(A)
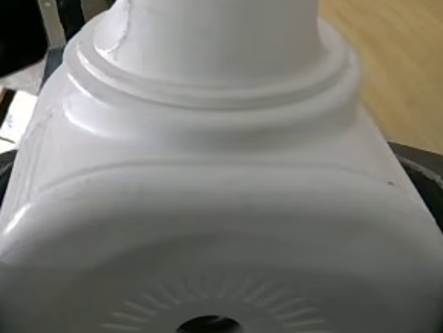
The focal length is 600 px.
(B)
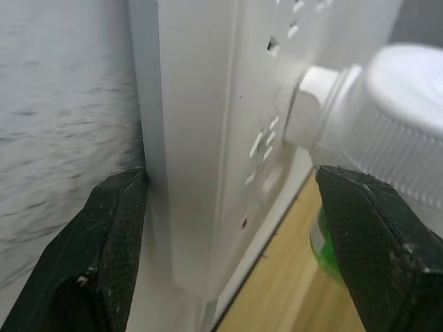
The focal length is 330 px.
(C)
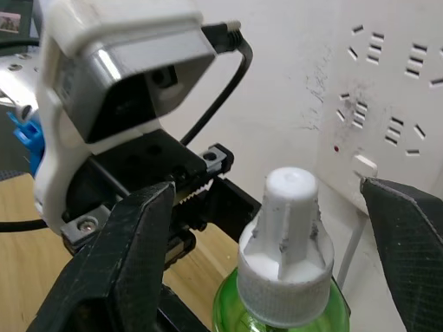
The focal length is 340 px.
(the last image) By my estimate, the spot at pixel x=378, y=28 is 18.2 centimetres from the camera.
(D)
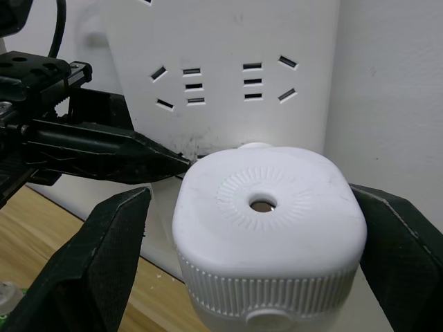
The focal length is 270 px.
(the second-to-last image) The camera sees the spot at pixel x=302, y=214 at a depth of 8.4 centimetres.
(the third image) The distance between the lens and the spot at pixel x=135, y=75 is 9.6 centimetres.
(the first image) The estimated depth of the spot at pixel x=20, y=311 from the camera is 6.7 centimetres.
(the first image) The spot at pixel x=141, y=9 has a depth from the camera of 6.5 centimetres.
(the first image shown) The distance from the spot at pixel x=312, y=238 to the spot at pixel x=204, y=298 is 1.4 centimetres.
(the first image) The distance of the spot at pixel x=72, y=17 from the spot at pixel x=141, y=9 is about 13.2 centimetres.
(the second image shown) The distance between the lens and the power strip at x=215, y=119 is 7.5 centimetres.
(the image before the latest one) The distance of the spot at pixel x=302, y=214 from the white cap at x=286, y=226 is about 0.5 centimetres.
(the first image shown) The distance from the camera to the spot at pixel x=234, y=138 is 6.6 centimetres.
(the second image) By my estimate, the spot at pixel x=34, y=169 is 7.2 centimetres from the camera.
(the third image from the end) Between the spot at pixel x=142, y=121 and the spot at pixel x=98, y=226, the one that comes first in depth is the spot at pixel x=98, y=226.
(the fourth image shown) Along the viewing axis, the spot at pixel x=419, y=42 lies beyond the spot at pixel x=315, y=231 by 4.5 centimetres.
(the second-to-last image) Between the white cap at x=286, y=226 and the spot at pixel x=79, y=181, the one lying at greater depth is the spot at pixel x=79, y=181.
